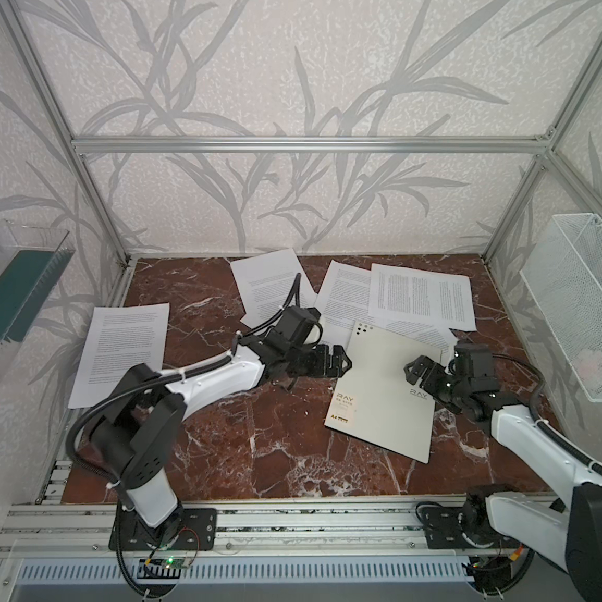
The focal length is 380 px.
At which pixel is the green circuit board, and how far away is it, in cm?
(171, 563), 72.0 cm
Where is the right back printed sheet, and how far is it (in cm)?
(444, 299), 113.8 cm
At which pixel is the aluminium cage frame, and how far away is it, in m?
(79, 415), 0.929 m
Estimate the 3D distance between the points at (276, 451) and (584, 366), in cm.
65.1
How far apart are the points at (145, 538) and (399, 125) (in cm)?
104.2
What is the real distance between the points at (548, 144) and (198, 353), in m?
1.03
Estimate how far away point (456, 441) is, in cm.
87.2
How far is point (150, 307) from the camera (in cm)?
110.7
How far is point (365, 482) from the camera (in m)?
0.82
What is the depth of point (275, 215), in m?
1.16
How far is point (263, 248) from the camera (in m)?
1.26
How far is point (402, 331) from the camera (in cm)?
106.6
